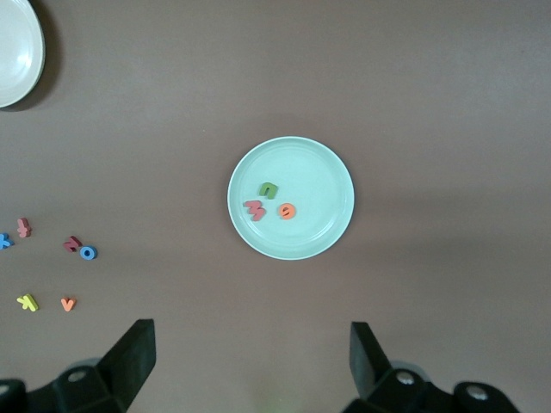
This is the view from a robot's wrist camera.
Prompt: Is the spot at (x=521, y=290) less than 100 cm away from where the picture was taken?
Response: Yes.

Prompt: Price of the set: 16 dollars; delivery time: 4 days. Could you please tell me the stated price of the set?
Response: 16 dollars

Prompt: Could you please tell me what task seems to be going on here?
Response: Sorting small colourful pieces onto a plate

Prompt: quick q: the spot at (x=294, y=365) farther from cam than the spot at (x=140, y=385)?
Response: Yes.

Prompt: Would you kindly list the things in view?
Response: There is a teal plate, part of a white dish, several small colourful letter-like pieces and two black gripper fingers on a grey surface.

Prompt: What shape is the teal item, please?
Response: The teal item is round.

